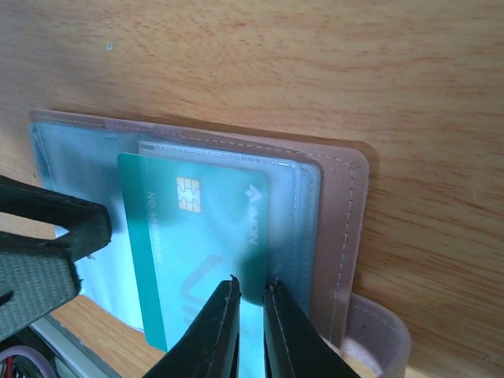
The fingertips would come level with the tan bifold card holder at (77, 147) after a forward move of 5.1 cm.
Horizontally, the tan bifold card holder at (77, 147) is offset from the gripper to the left.
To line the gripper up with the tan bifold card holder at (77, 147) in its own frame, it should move 7.3 cm to the left and 3.1 cm up.
